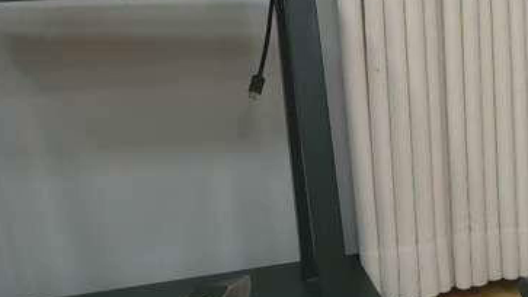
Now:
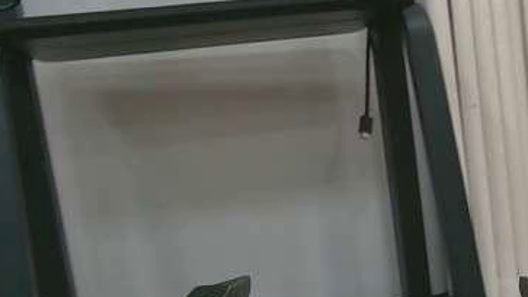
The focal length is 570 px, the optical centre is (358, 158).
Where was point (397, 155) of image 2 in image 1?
[294, 116]
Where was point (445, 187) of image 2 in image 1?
[313, 154]
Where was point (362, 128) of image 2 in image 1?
[252, 88]
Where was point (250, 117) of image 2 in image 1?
[159, 69]
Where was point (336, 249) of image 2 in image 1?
[246, 205]
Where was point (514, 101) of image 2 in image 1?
[423, 68]
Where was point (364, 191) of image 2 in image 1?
[277, 149]
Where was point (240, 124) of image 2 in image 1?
[148, 76]
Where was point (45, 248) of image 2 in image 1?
out of view
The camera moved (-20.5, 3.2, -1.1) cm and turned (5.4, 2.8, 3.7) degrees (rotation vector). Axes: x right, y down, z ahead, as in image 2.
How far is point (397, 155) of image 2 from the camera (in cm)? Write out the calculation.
In image 1: (294, 116)
Lens distortion: small
With the camera's turn undone = (294, 116) rotated by (-5.4, -2.8, -3.7) degrees = (265, 175)
Disparity in x = 265 − 397 = -132 px
Pixels from centre = 265 − 358 = -93 px
Depth = (focal length × move right − pixels from centre × move ahead) / disparity = (570 × (-20.5) − (-93) × (-1.1)) / (-132) = (-11685 − 102.3) / (-132) = -11787.3 / (-132) = 89.3 cm
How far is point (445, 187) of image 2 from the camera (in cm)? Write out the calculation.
In image 1: (313, 154)
Lens distortion: small
With the camera's turn undone = (313, 154) rotated by (-5.4, -2.8, -3.7) degrees = (286, 212)
Disparity in x = 286 − 445 = -159 px
Pixels from centre = 286 − 358 = -72 px
Depth = (focal length × move right − pixels from centre × move ahead) / disparity = (570 × (-20.5) − (-72) × (-1.1)) / (-159) = (-11685 − 79.2) / (-159) = -11764.2 / (-159) = 74.0 cm
